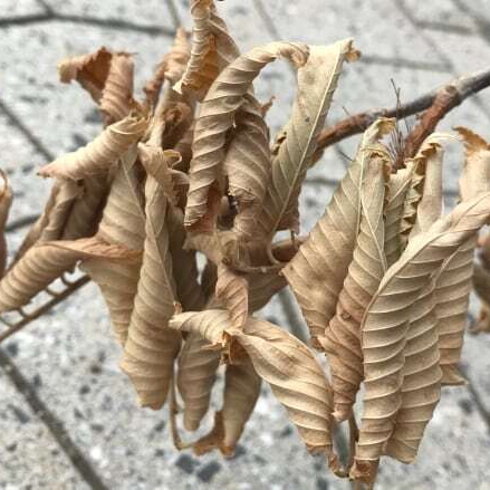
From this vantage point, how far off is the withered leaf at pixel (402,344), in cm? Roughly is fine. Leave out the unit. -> 32
